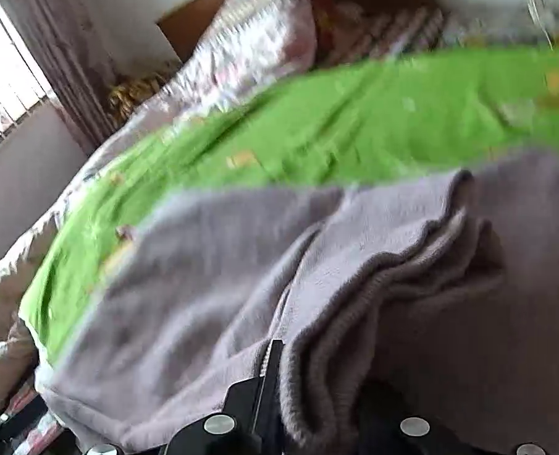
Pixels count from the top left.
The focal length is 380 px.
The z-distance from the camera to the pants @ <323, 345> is 93 millimetres.
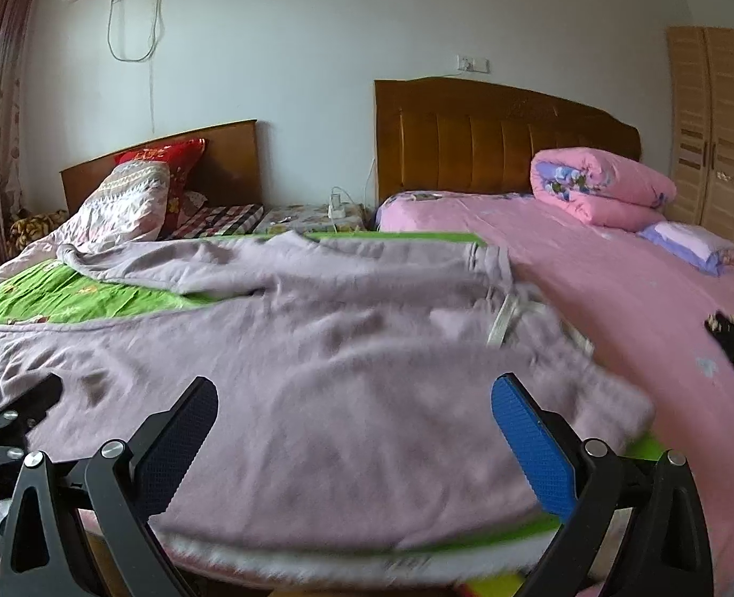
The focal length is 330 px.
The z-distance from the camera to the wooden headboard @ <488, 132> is 1437 millimetres.
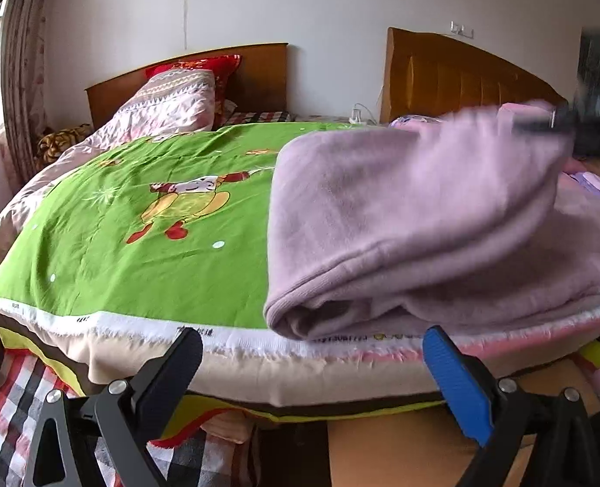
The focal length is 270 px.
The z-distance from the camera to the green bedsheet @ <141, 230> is 243 millimetres.
